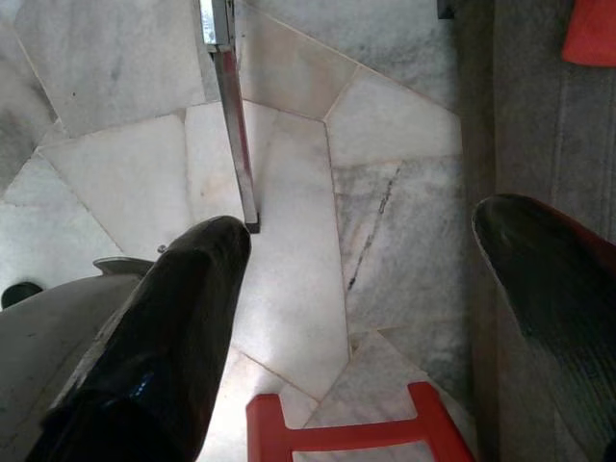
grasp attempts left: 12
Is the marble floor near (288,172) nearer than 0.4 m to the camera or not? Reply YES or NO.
NO

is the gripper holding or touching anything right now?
No, the fingers are open with nothing between them.

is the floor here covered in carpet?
No, it's stone tile.

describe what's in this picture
A gripper's two dark fingers point down over a marble-tiled floor, with a red plastic frame like a stool at the bottom, a metal leg at the top and a grey surface along the right.

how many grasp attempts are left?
There are 12 grasp attempts left.

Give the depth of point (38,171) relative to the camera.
Estimated at 0.595 m.

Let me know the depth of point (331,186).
Roughly 0.633 m from the viewpoint.

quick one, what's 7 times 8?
56

